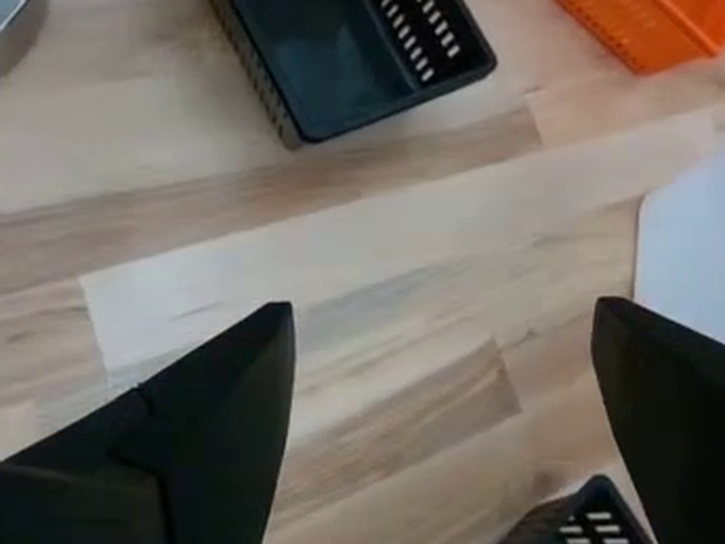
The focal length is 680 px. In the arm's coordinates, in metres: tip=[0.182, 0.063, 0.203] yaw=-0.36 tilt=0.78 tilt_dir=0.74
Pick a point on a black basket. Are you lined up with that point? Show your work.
Black basket: pixel (358, 40)
Where the gripper would land if it went straight down: (202, 404)
Offset right in the picture ≈ 0.069 m
Offset up in the picture ≈ 0.197 m
Picture right, in the arm's axes = (cos(yaw), sin(yaw)) = (cos(-0.36), sin(-0.36)) = (0.936, -0.352)
Picture up, in the arm's axes = (-sin(yaw), cos(yaw)) = (0.352, 0.936)
Move = offset right · picture right + offset up · picture up = 0.069 · (0.936, -0.352) + 0.197 · (0.352, 0.936) = (0.134, 0.160) m
Goal = tip + move = (0.182, 0.063) + (0.134, 0.160) = (0.316, 0.223) m
Length of the move = √(0.134² + 0.160²) = 0.209 m
Lined up (within 0.02 m)? 0.209 ≥ 0.02, so no
